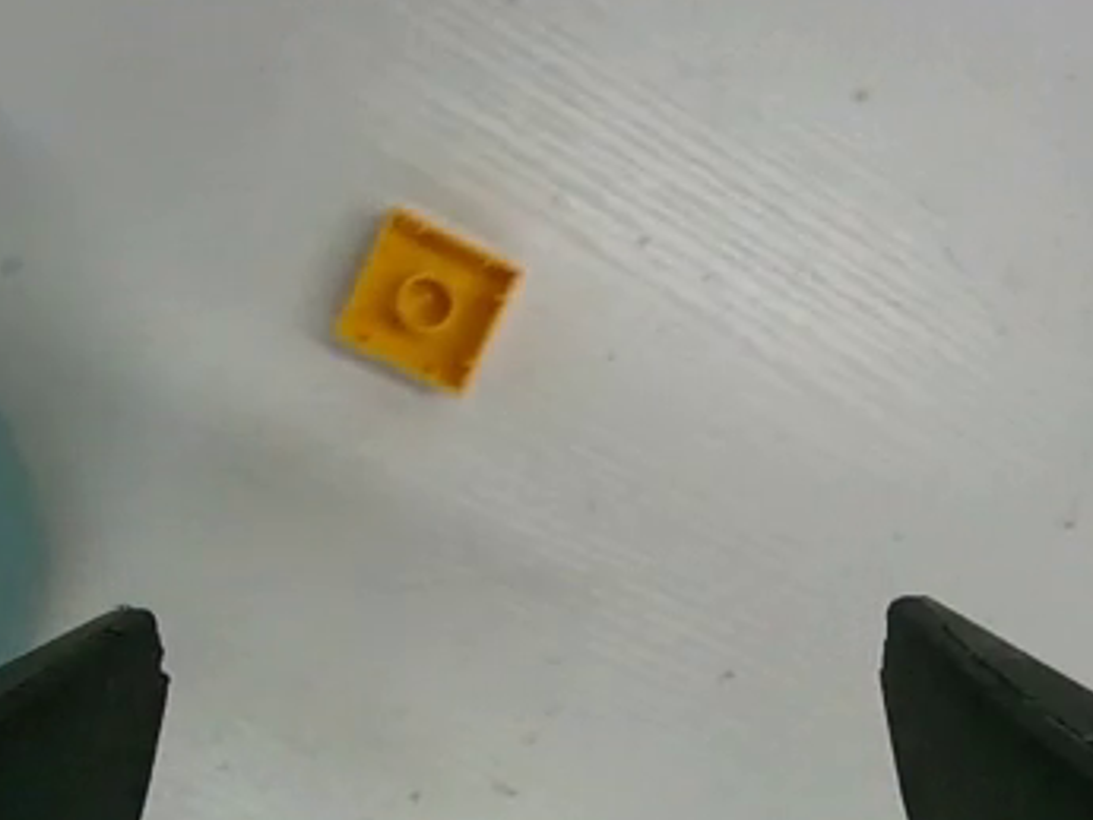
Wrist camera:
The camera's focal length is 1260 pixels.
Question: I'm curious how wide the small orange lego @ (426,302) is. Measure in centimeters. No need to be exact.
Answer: 3 centimeters

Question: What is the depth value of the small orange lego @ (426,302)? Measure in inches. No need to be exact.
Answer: 11 inches

